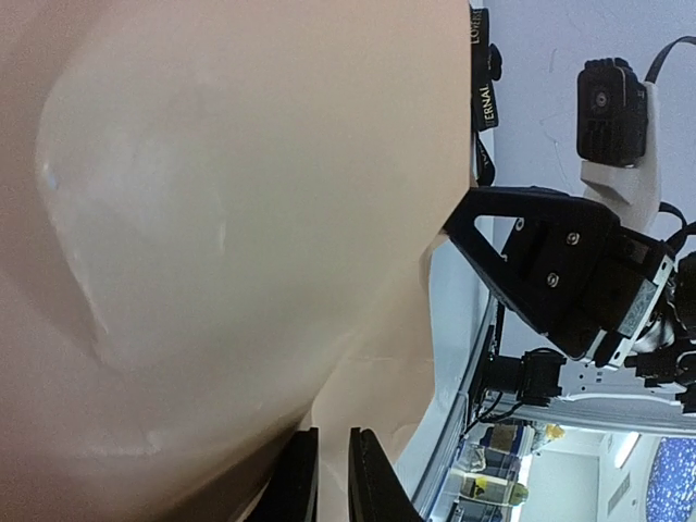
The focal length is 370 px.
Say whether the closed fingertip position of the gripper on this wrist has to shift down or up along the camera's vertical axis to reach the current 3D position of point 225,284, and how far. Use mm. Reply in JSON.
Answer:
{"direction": "up", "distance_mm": 46}

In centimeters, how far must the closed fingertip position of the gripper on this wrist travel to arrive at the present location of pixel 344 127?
8.5

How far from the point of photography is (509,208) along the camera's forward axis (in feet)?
0.463

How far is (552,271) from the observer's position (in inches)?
5.75

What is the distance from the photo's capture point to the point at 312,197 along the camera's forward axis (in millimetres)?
90

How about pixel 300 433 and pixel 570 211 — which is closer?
pixel 300 433

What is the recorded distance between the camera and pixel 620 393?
1.295 feet

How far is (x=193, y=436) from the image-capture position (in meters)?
0.070

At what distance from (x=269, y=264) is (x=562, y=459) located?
220.05 inches

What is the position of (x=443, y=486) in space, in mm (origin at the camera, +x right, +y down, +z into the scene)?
(135, 300, 401)

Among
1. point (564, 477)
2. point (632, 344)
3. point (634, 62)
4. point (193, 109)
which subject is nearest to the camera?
point (193, 109)

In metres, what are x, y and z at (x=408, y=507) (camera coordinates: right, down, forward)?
(0.013, 0.047, 0.058)

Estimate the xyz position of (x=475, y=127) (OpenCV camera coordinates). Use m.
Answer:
(0.156, -0.144, 0.386)

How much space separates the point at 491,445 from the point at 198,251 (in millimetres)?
977

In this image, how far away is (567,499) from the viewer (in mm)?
3388

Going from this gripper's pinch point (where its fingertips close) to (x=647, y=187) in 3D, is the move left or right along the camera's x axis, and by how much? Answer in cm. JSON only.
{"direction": "right", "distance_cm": 15.6}

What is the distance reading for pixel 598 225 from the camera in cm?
13.2

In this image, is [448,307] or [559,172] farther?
[559,172]

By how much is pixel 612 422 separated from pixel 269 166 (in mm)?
940

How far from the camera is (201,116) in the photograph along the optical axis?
6.3cm

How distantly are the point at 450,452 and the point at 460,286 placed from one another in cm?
24.2

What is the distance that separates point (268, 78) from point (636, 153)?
174 mm

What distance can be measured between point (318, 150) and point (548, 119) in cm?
60.5

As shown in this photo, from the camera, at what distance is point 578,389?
44.3cm

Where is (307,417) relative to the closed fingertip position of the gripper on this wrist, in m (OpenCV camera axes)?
(-0.009, -0.005, 0.006)

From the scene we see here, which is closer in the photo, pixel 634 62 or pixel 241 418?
pixel 241 418

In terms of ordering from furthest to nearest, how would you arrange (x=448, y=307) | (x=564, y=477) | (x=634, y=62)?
(x=564, y=477), (x=634, y=62), (x=448, y=307)
